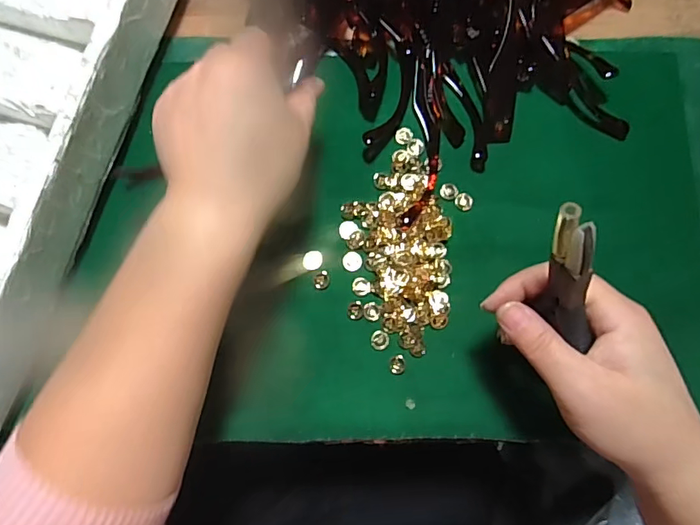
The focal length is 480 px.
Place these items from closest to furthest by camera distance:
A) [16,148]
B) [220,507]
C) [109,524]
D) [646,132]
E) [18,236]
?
[109,524], [18,236], [16,148], [646,132], [220,507]

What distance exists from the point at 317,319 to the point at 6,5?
12.19 inches

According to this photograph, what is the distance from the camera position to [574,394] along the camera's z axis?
9.05 inches

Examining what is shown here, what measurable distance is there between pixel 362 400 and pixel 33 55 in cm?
34.5

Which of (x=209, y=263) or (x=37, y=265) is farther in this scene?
(x=37, y=265)

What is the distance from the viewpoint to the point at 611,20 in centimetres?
38.3

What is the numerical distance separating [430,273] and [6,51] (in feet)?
1.137

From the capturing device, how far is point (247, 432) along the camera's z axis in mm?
299

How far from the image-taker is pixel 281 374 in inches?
12.32

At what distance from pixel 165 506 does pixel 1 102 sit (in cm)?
28.5

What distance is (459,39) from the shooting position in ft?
1.172

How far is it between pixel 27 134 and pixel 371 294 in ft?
0.884

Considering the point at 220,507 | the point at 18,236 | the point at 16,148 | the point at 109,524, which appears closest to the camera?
the point at 109,524

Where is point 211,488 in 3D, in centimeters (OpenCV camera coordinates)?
(-12.3, 20.0, 40.8)

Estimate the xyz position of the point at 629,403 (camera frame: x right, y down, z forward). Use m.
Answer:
(0.123, 0.063, 0.217)

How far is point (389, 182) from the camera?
34.5 centimetres

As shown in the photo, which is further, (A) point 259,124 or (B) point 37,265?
(B) point 37,265

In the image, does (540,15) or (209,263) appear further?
(540,15)

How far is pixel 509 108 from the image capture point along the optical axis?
13.86 inches

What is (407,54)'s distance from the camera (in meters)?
0.361

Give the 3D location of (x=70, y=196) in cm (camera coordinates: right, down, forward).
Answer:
(-17.8, -4.2, 29.5)

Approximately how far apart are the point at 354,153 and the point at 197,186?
153 millimetres

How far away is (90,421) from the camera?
0.667ft
